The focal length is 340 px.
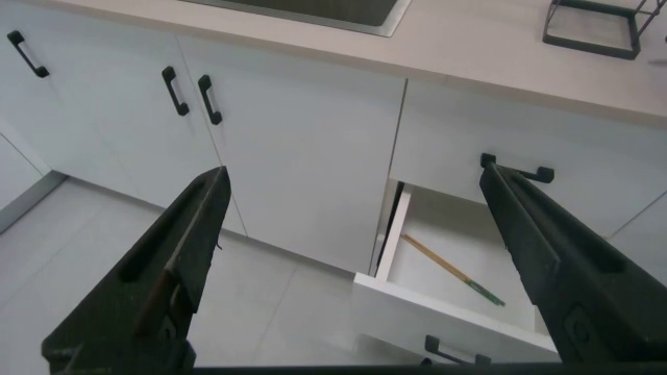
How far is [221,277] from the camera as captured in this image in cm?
102.9

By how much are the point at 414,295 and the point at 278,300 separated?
1.933 ft

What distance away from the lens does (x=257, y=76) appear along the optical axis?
1.744 feet

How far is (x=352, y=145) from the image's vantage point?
57.3 cm

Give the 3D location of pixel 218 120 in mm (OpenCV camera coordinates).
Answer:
(-207, -130, 626)

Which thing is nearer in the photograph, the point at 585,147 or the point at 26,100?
the point at 585,147

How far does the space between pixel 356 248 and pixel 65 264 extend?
918 mm

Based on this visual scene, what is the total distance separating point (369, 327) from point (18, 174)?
115.8cm

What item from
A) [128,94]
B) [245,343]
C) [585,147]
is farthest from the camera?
[245,343]

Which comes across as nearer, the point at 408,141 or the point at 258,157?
the point at 408,141

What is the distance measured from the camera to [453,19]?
518 mm

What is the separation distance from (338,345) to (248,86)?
0.712 m

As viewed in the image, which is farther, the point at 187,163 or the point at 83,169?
the point at 83,169

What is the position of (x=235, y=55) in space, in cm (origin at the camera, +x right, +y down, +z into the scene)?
(-14.5, -20.5, 51.5)

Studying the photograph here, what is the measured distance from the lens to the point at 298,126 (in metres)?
0.582

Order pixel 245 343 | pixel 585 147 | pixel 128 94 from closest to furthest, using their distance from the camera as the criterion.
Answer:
1. pixel 585 147
2. pixel 128 94
3. pixel 245 343

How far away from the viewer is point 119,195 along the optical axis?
47.10 inches

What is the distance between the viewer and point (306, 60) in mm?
476

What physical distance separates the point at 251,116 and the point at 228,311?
62.3cm

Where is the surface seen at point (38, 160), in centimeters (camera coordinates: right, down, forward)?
(-93.3, -9.6, 108.2)

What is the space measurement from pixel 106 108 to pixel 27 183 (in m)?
0.601

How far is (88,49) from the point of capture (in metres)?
0.627

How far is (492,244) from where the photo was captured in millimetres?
733
